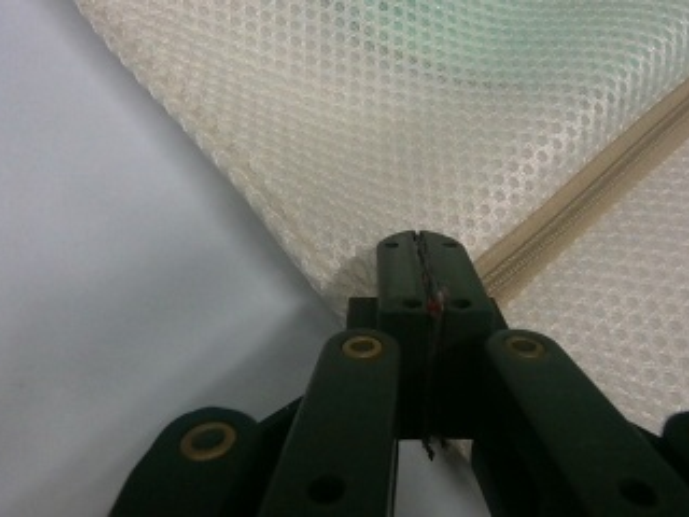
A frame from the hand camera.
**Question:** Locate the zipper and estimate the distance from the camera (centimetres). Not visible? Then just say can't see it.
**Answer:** x=627, y=151, 12.5 centimeters

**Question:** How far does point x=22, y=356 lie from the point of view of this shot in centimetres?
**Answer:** 10.3

